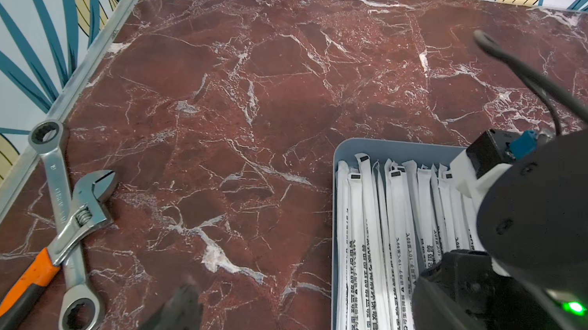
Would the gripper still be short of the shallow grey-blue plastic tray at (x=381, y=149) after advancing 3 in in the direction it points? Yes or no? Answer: Yes
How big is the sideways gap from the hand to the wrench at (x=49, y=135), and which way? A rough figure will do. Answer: Probably 12 in left.
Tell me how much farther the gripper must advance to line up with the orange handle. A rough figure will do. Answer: 3 in in the pointing direction.
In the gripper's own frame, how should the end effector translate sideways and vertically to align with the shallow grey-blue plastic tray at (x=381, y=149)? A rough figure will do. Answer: Go 3 in right and 2 in down.
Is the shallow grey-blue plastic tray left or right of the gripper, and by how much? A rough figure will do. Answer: Probably 3 in right.
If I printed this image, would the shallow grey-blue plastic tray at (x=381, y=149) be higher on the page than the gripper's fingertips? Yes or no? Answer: Yes.
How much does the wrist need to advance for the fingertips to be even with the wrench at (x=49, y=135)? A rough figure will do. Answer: Approximately 9 in.
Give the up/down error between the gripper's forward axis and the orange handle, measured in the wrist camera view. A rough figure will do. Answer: I'd say 5 in down.
